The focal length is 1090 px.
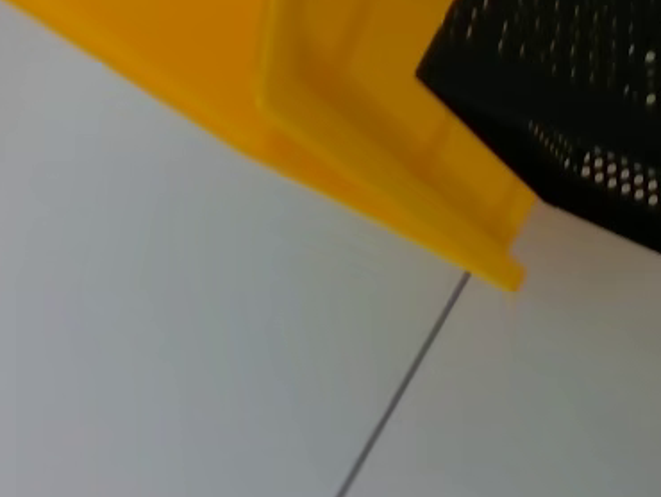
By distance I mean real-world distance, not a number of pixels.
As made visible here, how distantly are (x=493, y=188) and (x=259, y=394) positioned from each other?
18.4 centimetres

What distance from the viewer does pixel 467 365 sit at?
443mm

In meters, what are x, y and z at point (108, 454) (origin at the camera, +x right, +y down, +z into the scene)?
(-0.106, 0.099, 0.524)

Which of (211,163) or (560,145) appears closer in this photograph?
(560,145)

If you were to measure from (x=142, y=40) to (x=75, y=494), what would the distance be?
24.7cm

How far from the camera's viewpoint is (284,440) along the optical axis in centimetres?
47.6

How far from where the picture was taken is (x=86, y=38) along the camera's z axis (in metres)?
0.363

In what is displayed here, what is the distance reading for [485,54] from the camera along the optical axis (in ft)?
0.565

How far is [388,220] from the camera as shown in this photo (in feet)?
1.372

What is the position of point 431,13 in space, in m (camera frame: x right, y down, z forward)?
(0.026, -0.061, 0.283)

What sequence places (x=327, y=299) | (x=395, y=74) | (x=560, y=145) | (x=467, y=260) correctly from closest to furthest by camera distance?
1. (x=560, y=145)
2. (x=395, y=74)
3. (x=467, y=260)
4. (x=327, y=299)

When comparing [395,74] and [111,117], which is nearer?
[395,74]

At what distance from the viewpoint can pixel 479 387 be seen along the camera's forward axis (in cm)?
43.7

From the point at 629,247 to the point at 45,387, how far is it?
0.302 metres

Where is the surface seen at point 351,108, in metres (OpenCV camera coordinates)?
(0.005, -0.035, 0.269)

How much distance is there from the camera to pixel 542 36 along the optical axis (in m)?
0.168

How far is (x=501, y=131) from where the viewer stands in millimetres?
207

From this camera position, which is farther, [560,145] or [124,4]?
[124,4]

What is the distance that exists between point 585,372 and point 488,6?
0.268m

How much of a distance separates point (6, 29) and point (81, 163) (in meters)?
0.124

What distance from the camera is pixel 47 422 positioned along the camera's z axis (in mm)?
550

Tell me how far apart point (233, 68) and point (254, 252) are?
4.77 inches

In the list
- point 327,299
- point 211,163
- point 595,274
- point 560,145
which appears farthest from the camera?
point 211,163
